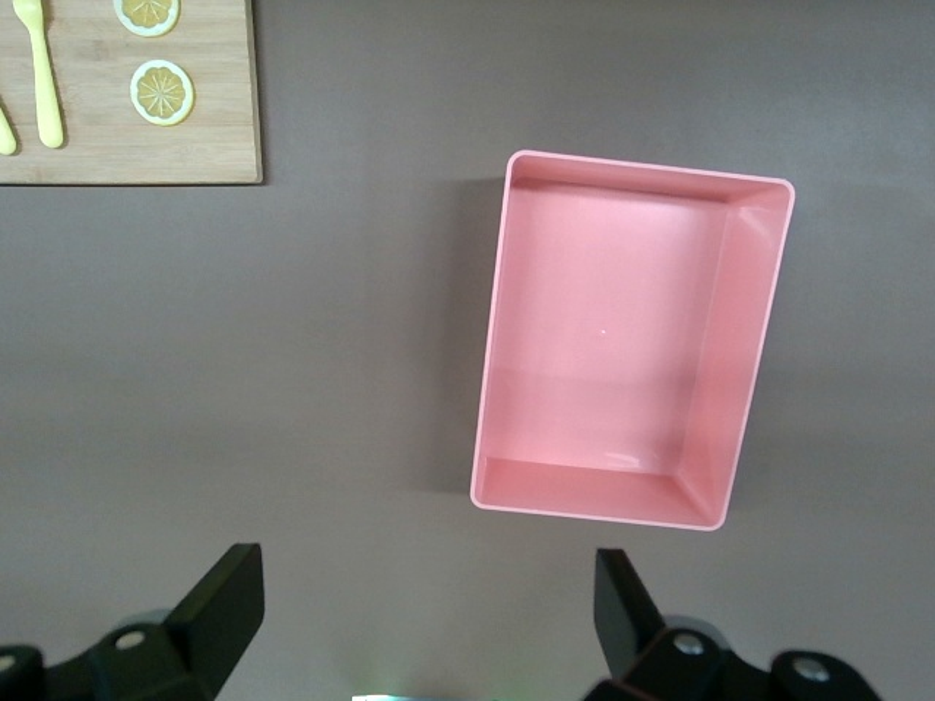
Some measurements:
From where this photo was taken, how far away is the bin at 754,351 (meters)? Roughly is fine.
I'd estimate 0.50 meters.
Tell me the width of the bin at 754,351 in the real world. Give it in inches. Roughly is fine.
Maybe 10 inches.
